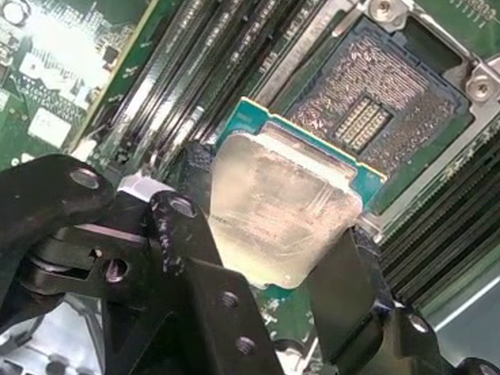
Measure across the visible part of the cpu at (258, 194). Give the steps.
Actual span ≈ 4.0 cm
Opposite edges: (211, 167), (334, 239)
Span in pixels = √((334 - 211)² + (239 - 167)²) = 143 px
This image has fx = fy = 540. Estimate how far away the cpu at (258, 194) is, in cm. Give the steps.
Distance from the camera = focal length · actual span / span in pixels = 540 · 4.0 / 143 = 15.1 cm
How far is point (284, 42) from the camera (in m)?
0.182
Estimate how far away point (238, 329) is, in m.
0.081
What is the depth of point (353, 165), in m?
0.142
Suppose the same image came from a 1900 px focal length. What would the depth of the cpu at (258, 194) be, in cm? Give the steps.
Distance from the camera = focal length · actual span / span in pixels = 1900 · 4.0 / 143 = 53.1 cm
